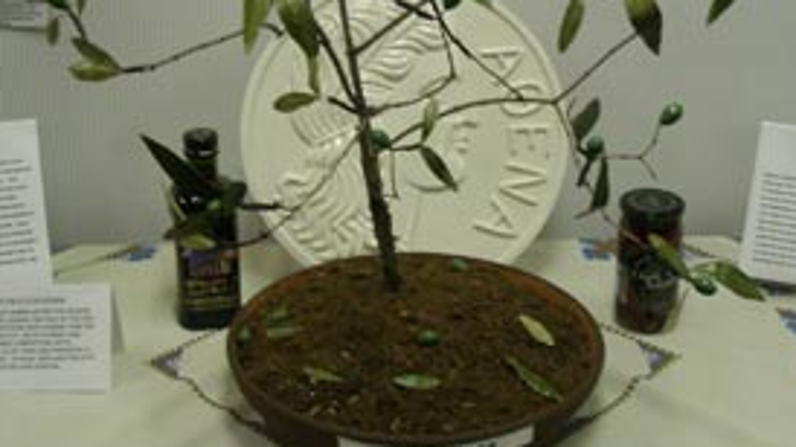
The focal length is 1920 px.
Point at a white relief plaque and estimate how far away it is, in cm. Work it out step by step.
Location: (469, 140)
Opposite edges: (242, 155), (559, 120)
Apparent span = √((559 − 242)² + (155 − 120)²) = 319 px
Actual span ≈ 35.3 cm
Distance = focal length × actual span / apparent span = 1920 × 35.3 / 319 = 212.5 cm
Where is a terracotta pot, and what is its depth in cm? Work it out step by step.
Location: (419, 445)
Opposite edges: (251, 404), (588, 396)
Apparent span = √((588 − 251)² + (404 − 396)²) = 337 px
Actual span ≈ 31.1 cm
Distance = focal length × actual span / apparent span = 1920 × 31.1 / 337 = 177.2 cm
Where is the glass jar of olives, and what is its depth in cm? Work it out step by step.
Location: (646, 262)
Opposite edges: (643, 332), (652, 190)
Apparent span = √((652 − 643)² + (332 − 190)²) = 142 px
Actual span ≈ 15.1 cm
Distance = focal length × actual span / apparent span = 1920 × 15.1 / 142 = 204.2 cm
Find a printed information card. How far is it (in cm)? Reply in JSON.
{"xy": [15, 341], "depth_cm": 196.0}
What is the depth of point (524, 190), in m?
2.14
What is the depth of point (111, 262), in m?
2.20
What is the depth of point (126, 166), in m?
2.26
